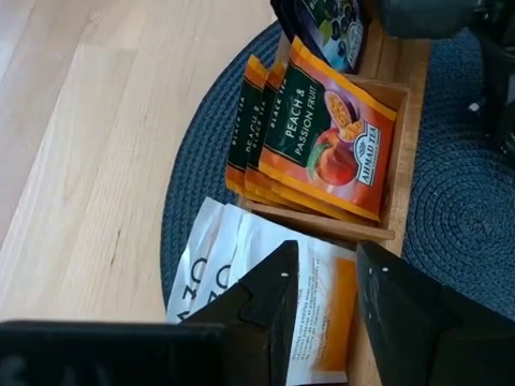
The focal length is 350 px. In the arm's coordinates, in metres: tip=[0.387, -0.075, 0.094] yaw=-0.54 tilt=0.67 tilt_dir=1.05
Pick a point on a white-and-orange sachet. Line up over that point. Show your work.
White-and-orange sachet: at (311, 322)
Going straight down, the gripper lands at: (312, 274)
Gap right in the image ~ -0.001 m
Gap up in the image ~ -0.020 m
Image right, in the arm's axes = (cos(yaw), sin(yaw)) = (cos(-0.54), sin(-0.54)) = (0.858, -0.514)
Image up, in the arm's axes = (-sin(yaw), cos(yaw)) = (0.514, 0.858)
Move = gap right * image right + gap up * image up = -0.001 * (0.858, -0.514) + (-0.020) * (0.514, 0.858) = (-0.011, -0.017) m
New position = tip + move = (0.387, -0.075) + (-0.011, -0.017) = (0.376, -0.092) m
Distance to move = sqrt((-0.011)**2 + (-0.017)**2) = 0.02025 m
Lined up before moving (within 0.02 m)? 0.02025 >= 0.02, so no
